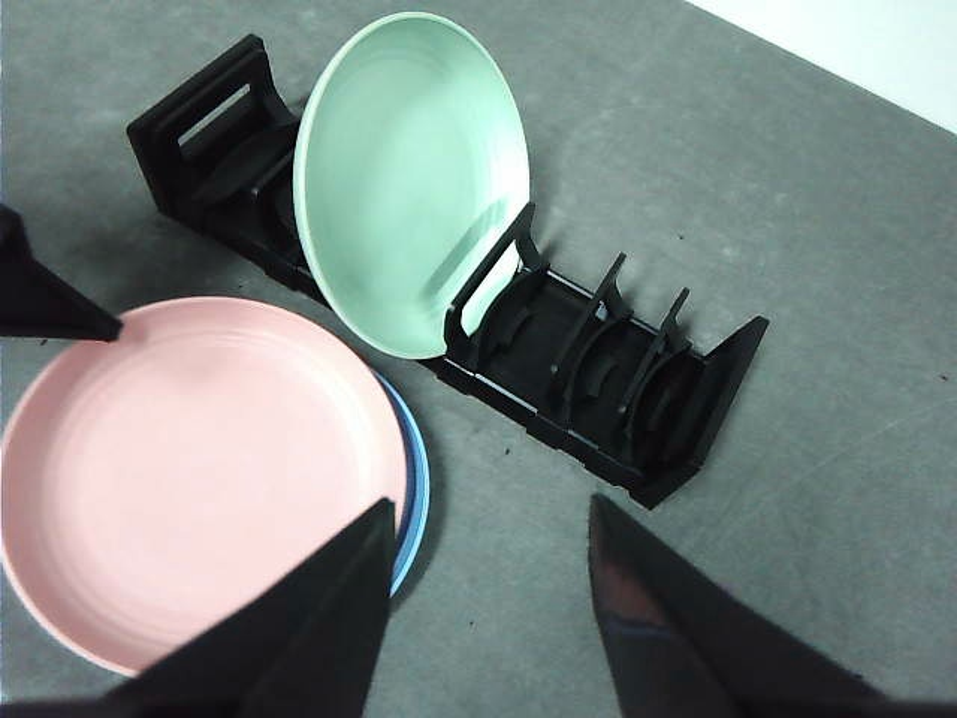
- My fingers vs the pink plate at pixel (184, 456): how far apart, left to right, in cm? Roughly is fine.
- Left by 17 cm
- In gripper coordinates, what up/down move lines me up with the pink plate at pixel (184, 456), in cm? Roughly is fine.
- Down by 12 cm
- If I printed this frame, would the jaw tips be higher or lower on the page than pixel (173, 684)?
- Higher
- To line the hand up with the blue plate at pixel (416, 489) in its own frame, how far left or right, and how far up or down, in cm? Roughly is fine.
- Left by 4 cm / down by 15 cm
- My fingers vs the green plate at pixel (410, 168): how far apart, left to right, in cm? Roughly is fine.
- Left by 5 cm
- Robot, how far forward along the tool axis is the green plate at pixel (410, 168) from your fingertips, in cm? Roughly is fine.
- Approximately 33 cm
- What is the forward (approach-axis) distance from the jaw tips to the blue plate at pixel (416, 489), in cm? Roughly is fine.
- Approximately 24 cm
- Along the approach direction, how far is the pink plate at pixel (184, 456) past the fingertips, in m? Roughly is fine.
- Approximately 0.24 m
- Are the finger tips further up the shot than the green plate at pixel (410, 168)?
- No
